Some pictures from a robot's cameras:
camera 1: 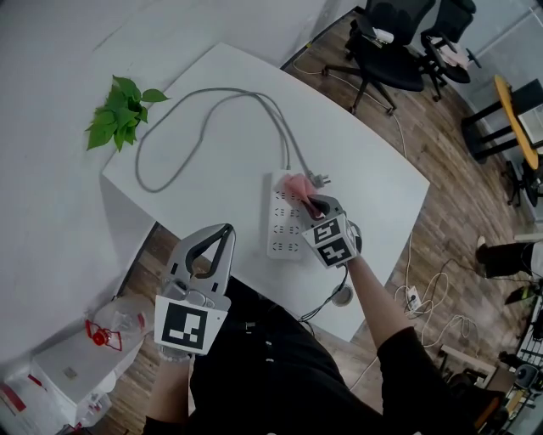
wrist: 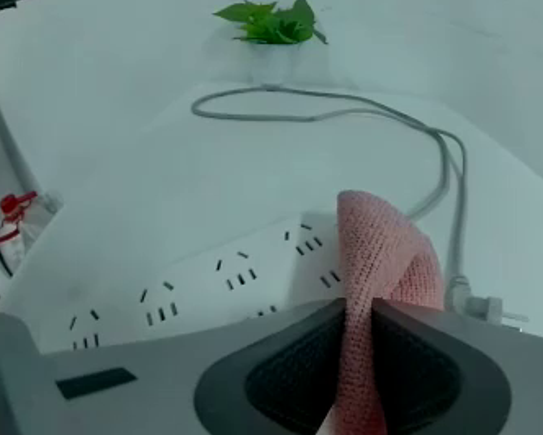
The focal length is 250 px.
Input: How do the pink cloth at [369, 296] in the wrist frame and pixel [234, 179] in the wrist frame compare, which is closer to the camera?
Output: The pink cloth at [369, 296] in the wrist frame
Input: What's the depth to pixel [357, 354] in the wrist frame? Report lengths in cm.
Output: Approx. 9 centimeters
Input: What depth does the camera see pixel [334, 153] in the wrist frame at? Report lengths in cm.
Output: Approx. 30 centimeters
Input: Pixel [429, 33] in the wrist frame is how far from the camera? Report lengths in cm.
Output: Approx. 40 centimeters
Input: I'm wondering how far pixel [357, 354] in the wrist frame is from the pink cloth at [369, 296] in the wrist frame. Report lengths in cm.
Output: Approx. 2 centimeters
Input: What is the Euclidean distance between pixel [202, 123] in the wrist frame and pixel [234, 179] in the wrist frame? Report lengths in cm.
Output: Approx. 16 centimeters
